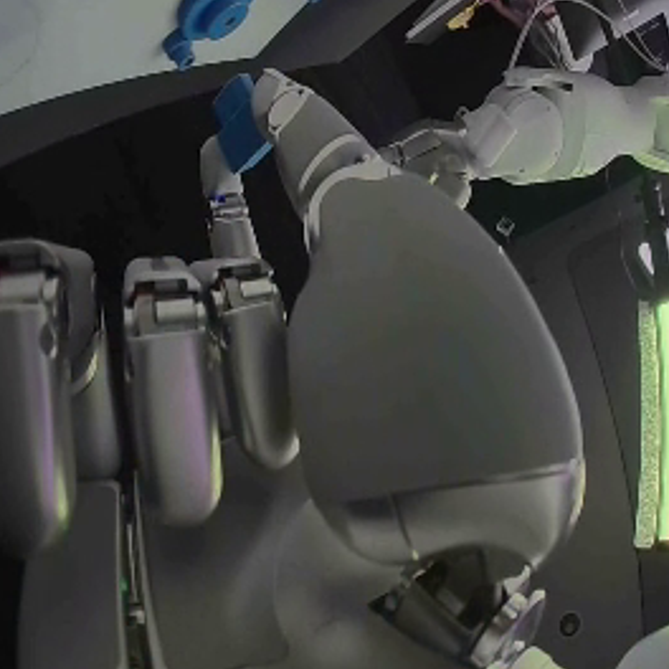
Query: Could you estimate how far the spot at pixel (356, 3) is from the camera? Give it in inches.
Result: Measured from the camera, the spot at pixel (356, 3) is 14.7 inches away.
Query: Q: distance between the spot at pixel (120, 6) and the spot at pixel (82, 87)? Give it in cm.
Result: In the real scene, the spot at pixel (120, 6) and the spot at pixel (82, 87) are separated by 6.3 centimeters, point to point.
